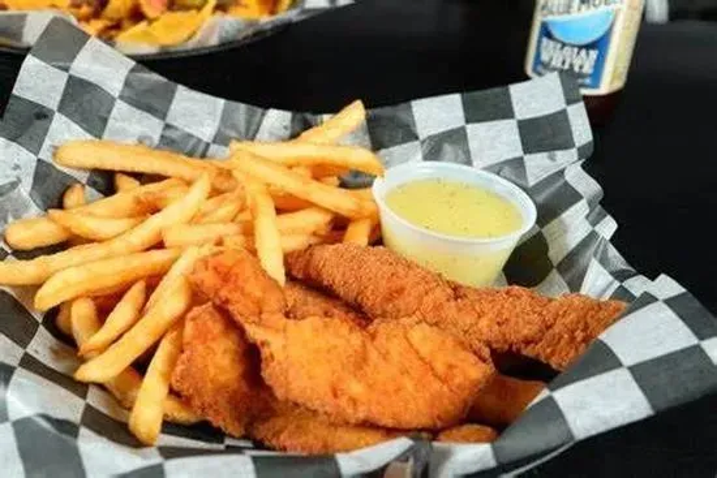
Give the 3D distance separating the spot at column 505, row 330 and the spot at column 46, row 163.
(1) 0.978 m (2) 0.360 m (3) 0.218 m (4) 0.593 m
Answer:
(3)
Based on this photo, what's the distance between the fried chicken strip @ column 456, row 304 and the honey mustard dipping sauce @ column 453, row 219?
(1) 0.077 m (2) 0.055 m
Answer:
(1)
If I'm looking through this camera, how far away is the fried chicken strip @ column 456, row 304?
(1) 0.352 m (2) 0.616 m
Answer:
(2)
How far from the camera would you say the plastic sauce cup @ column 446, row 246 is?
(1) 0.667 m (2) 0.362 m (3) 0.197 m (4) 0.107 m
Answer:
(1)
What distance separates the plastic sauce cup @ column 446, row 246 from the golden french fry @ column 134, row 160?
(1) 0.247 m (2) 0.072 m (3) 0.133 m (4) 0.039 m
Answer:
(3)
